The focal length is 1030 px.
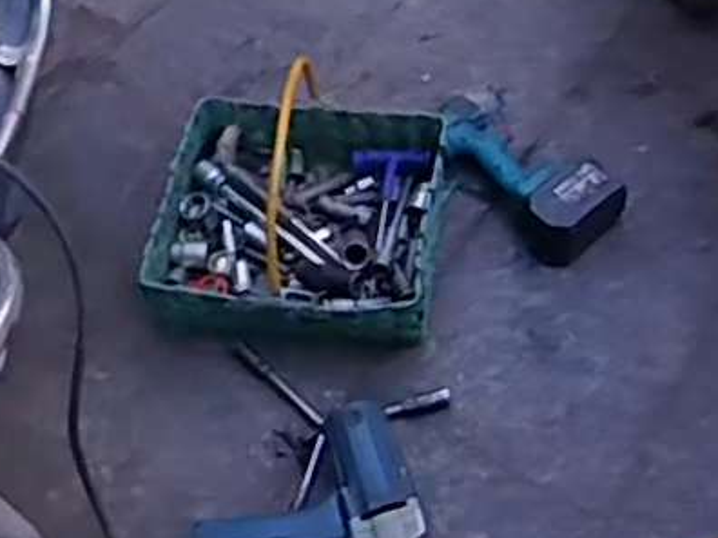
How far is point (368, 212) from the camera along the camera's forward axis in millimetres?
1256

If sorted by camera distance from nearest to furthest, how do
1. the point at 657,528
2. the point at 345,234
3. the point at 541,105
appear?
the point at 657,528 → the point at 345,234 → the point at 541,105

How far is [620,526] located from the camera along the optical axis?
1.05 m

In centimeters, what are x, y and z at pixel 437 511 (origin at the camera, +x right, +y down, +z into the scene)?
(8.2, 24.5, 107.0)

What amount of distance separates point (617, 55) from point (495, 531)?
0.71 m

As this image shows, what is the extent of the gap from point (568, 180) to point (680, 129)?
0.24m

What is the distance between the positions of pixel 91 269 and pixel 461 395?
462 mm

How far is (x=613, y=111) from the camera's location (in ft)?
4.54

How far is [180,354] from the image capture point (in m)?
1.20

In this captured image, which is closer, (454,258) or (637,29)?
(454,258)

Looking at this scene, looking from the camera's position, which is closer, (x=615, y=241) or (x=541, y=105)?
(x=615, y=241)

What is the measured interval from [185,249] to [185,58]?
36.7 centimetres

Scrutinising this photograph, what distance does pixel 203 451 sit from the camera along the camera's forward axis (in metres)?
1.13

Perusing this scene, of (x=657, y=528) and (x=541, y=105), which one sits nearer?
(x=657, y=528)

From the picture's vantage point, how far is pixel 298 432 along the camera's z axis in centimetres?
113.5

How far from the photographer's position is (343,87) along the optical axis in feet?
4.77

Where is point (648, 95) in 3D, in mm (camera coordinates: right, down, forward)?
(401, -241, 1387)

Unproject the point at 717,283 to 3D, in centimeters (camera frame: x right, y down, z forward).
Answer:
(43.5, 1.8, 122.4)

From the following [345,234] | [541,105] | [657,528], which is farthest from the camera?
[541,105]

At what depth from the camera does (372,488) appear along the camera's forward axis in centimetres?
100.5

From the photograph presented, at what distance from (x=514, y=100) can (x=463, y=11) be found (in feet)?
0.61

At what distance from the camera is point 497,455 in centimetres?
110.2

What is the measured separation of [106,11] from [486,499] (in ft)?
3.07
